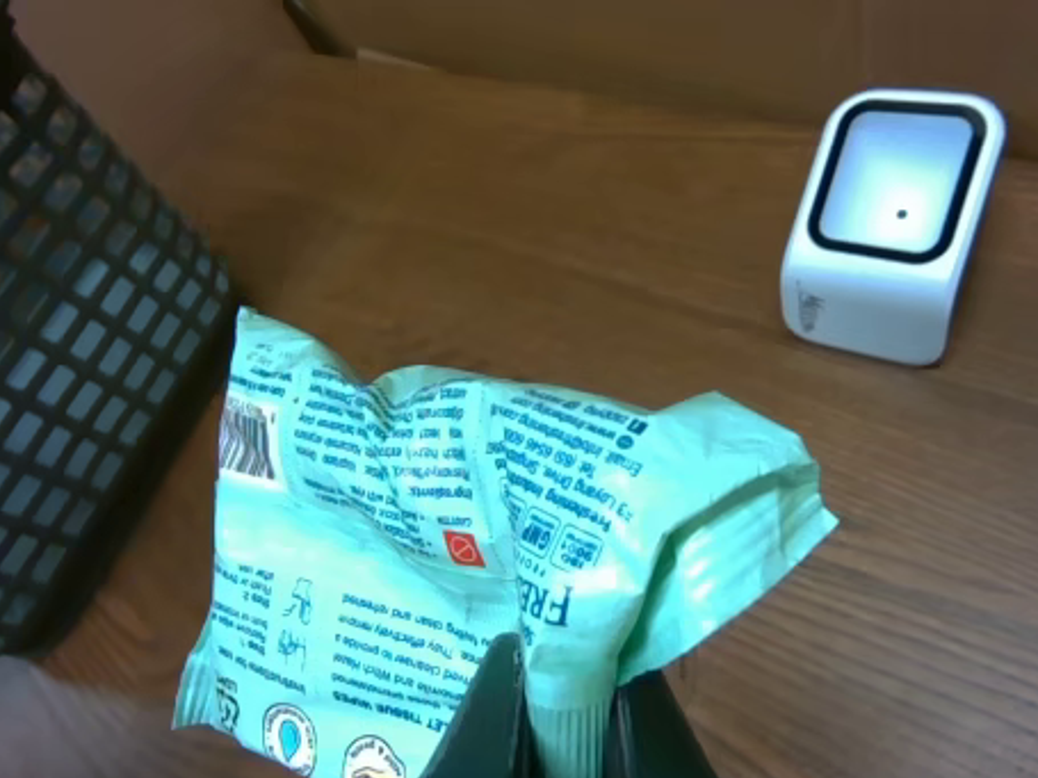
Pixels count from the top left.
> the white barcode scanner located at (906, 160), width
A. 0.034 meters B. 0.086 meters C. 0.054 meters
B
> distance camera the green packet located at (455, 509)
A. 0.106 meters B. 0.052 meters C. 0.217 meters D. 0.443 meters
A
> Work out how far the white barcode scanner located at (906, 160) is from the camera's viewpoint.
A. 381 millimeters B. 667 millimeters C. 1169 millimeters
A
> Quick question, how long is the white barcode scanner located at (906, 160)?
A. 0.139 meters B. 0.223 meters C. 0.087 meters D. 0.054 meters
A
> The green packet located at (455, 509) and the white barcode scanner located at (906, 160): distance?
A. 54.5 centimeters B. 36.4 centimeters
B
